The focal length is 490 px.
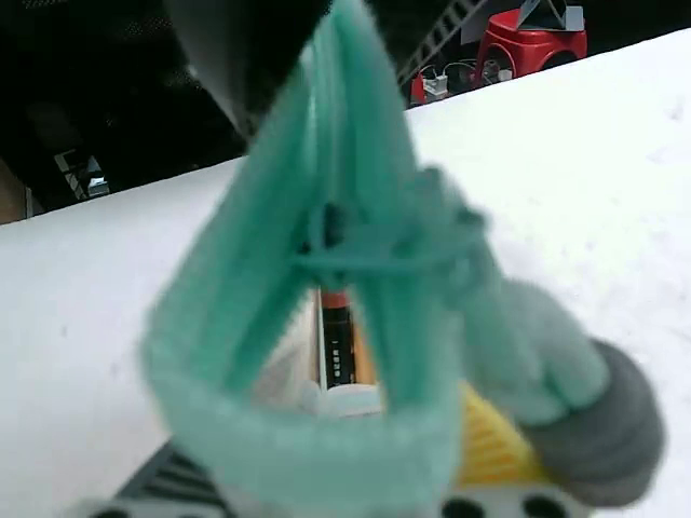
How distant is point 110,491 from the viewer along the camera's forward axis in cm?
25.2

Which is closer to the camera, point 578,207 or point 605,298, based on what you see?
point 605,298

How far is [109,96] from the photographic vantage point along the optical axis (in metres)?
0.550

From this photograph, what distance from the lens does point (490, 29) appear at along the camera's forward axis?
5.318 feet

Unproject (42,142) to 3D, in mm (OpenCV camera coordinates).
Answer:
(-950, -368, 1531)

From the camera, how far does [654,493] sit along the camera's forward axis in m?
0.223

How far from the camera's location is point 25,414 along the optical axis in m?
0.292

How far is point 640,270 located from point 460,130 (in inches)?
8.94

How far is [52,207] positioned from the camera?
4.700ft

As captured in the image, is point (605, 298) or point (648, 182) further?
point (648, 182)

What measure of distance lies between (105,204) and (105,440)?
0.248 m

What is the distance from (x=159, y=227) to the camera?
416 millimetres

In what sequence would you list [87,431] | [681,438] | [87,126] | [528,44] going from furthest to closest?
[528,44] > [87,126] > [87,431] > [681,438]

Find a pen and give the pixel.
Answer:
[337,345]

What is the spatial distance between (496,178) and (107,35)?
1.307 ft

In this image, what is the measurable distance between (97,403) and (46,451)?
3.5cm

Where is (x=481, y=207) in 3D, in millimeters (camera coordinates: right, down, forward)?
(109, -42, 393)

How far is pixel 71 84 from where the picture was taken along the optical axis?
0.527 metres
